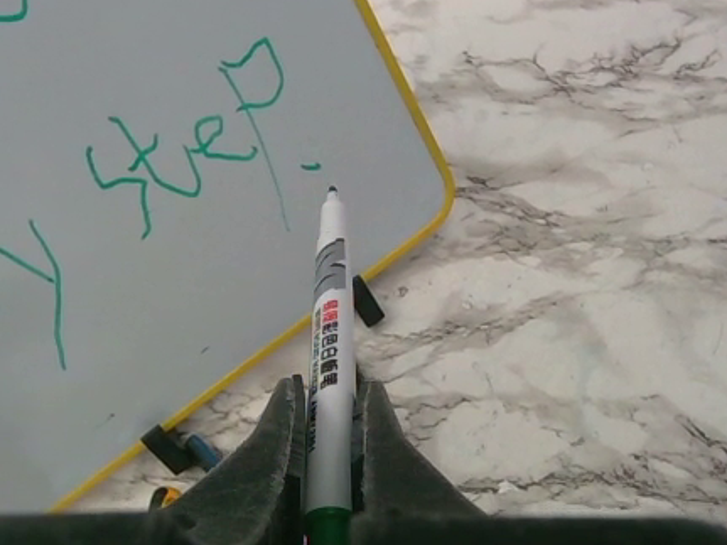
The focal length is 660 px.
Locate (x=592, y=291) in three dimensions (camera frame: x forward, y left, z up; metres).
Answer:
(0.373, -0.130, -0.011)

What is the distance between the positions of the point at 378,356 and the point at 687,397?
6.57 inches

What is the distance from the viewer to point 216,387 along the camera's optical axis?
38.3 centimetres

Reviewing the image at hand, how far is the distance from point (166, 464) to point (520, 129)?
1.017 ft

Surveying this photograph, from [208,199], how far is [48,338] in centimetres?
10.7

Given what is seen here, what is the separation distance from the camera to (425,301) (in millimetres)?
400

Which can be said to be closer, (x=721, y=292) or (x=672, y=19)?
(x=721, y=292)

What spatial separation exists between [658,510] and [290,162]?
0.250 m

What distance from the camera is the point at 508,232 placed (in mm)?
410

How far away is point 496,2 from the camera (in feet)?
1.724

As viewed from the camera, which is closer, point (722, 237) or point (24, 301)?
point (24, 301)

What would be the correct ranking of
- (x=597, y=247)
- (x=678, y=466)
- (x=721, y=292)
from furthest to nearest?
(x=597, y=247), (x=721, y=292), (x=678, y=466)

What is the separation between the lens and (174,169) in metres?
0.328

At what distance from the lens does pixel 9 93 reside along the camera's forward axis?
0.289 m

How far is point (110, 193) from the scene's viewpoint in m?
0.321

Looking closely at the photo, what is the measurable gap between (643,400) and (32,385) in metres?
0.316

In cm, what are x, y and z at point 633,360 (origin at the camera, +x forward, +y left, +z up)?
(34.6, -14.3, -4.7)

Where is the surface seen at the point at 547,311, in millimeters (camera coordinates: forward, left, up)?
(374, -104, -22)

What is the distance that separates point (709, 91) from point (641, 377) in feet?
0.668

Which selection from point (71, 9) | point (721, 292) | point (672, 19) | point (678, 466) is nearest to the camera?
point (71, 9)

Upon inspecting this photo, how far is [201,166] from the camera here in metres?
0.333

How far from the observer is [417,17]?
1.777 feet

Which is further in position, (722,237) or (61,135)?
(722,237)
